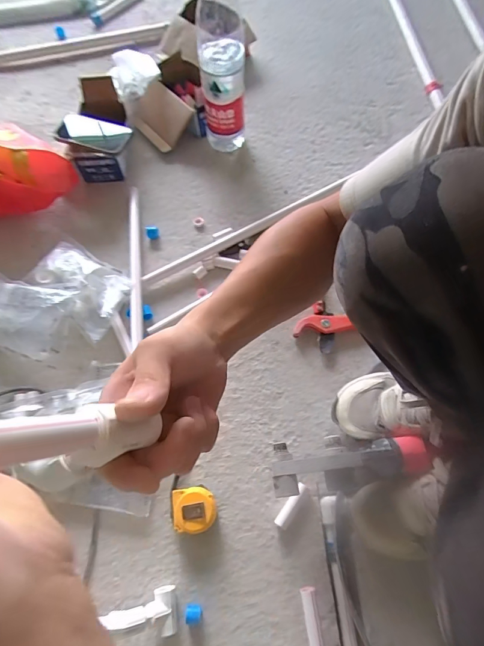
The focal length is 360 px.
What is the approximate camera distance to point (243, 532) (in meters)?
0.53

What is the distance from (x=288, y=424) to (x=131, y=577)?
33.4cm

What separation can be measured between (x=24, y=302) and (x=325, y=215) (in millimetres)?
536

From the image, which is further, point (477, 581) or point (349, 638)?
point (349, 638)

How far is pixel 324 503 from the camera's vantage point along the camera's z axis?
54.9cm

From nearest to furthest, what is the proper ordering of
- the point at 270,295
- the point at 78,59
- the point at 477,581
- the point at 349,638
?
the point at 477,581
the point at 270,295
the point at 349,638
the point at 78,59

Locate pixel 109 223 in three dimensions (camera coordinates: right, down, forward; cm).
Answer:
(-30.2, -22.2, 83.3)

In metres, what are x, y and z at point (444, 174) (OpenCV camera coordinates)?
(0.117, -0.085, 0.218)

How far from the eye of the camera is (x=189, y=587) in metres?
0.50

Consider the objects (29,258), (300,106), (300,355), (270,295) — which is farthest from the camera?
(300,106)

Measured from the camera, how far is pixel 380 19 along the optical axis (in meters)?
1.12

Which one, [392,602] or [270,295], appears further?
[392,602]

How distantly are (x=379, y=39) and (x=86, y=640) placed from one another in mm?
1383

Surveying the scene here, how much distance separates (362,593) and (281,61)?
1.26 meters

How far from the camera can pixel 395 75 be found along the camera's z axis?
100.8 centimetres

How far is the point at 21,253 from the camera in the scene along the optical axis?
0.82m

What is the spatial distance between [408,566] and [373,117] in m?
0.96

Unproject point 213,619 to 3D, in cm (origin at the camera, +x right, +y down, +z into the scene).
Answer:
(-4.1, 42.3, 48.3)

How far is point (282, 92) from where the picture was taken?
38.65 inches

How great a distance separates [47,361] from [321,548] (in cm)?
54.7

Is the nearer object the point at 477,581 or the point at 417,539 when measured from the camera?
the point at 477,581

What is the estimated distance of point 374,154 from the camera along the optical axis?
0.88 meters

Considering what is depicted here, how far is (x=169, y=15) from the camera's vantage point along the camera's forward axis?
119.7cm
